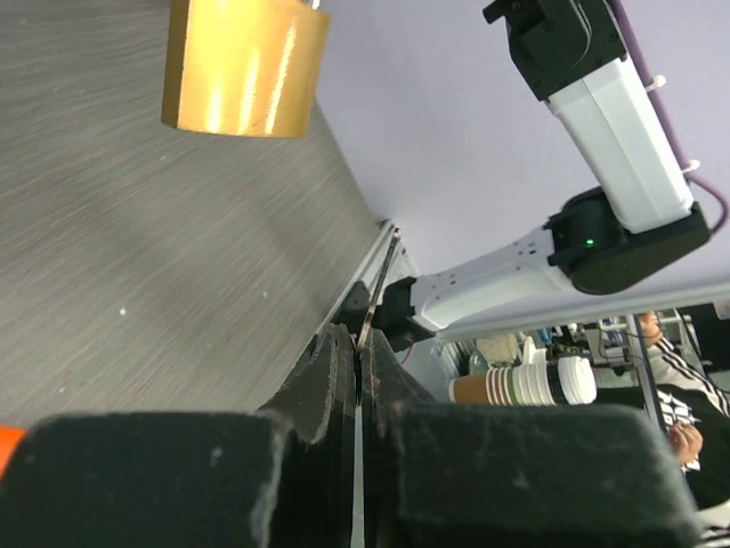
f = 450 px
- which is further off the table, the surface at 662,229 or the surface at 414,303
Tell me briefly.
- Of the surface at 662,229 and the surface at 414,303, the surface at 662,229 is higher.
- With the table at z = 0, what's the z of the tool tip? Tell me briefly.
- The tool tip's height over the table is 30.6 centimetres.
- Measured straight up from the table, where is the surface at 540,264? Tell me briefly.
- Relative to the table, the height of the surface at 540,264 is 31.4 centimetres.
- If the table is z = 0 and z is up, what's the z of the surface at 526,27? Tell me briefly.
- Measured up from the table, the surface at 526,27 is at 36.7 centimetres.
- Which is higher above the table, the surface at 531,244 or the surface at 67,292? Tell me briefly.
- Of the surface at 531,244 and the surface at 67,292, the surface at 531,244 is higher.
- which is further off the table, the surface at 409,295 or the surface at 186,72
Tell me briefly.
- The one that's higher is the surface at 186,72.
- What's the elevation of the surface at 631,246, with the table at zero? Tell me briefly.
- Relative to the table, the height of the surface at 631,246 is 39.9 centimetres.
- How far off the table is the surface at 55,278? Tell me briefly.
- The surface at 55,278 is 0.0 centimetres above the table.
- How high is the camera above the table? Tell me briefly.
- The camera is 38.6 centimetres above the table.
